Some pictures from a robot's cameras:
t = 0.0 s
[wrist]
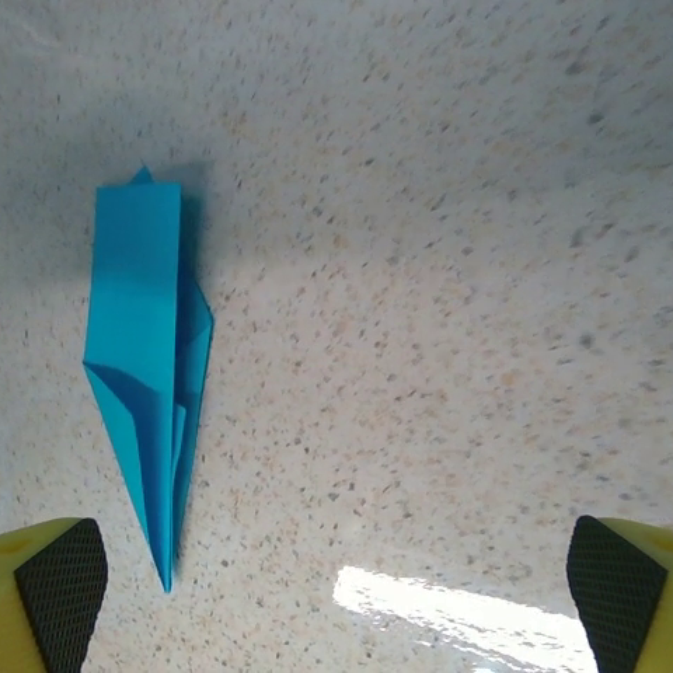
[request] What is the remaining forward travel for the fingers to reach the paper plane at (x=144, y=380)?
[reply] 154mm
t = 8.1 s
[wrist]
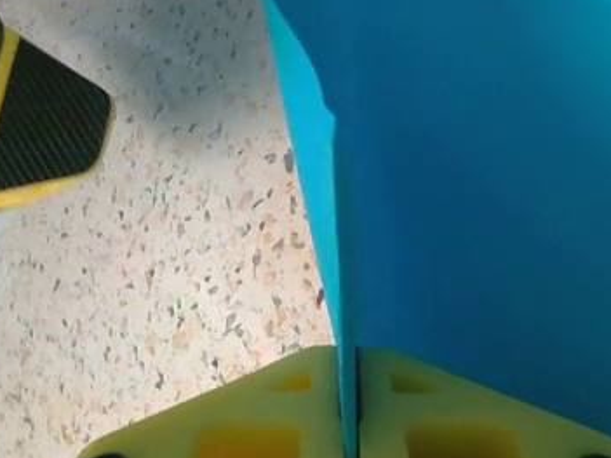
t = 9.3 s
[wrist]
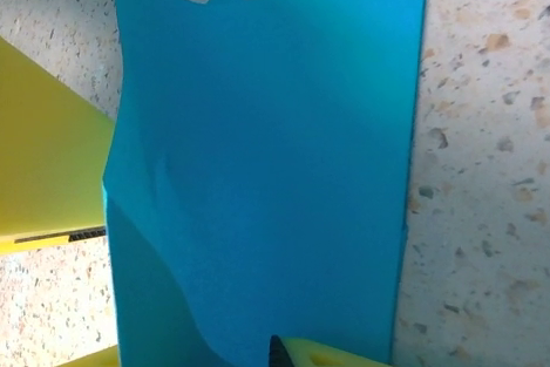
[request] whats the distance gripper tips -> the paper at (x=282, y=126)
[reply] 56mm
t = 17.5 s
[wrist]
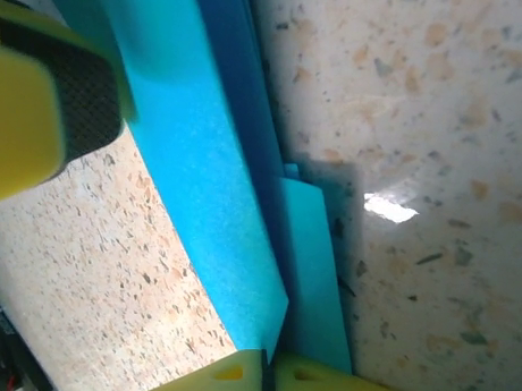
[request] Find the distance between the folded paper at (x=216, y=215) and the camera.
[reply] 85mm
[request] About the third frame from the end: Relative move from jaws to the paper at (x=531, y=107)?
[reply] right 28mm, up 28mm and forward 29mm
